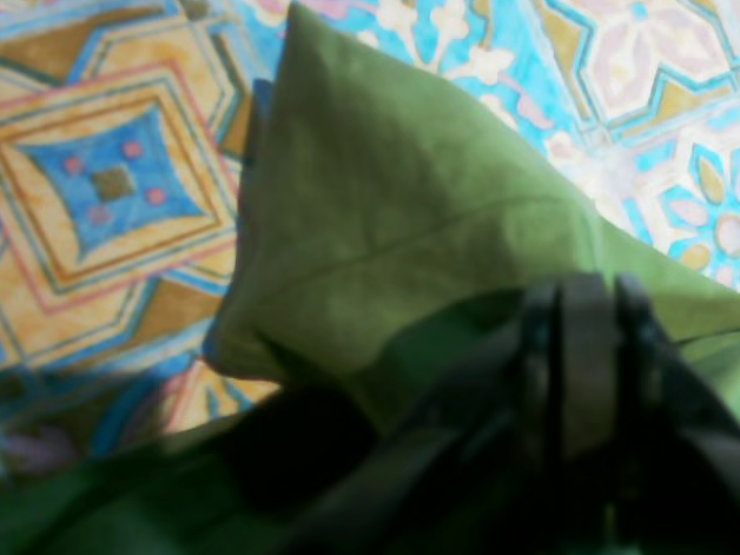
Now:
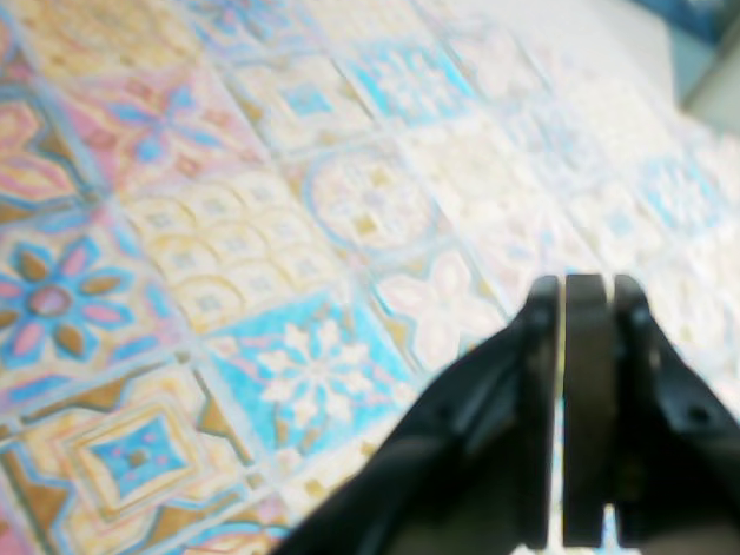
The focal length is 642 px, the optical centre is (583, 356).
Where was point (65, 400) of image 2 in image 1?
out of view
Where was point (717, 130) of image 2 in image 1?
out of view
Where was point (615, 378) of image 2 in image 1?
on the gripper
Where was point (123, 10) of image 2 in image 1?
out of view
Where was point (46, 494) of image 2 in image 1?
out of view
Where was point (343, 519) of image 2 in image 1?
on the gripper
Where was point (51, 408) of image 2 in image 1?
out of view
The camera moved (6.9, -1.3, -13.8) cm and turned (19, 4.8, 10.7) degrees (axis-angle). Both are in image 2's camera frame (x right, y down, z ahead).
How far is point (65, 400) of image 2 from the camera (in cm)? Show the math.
Same point in image 1: out of view, so can't triangulate
Depth by eye ~ 28.8 cm
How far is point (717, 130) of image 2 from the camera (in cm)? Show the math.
Same point in image 1: out of view, so can't triangulate
Depth by eye ~ 64.4 cm
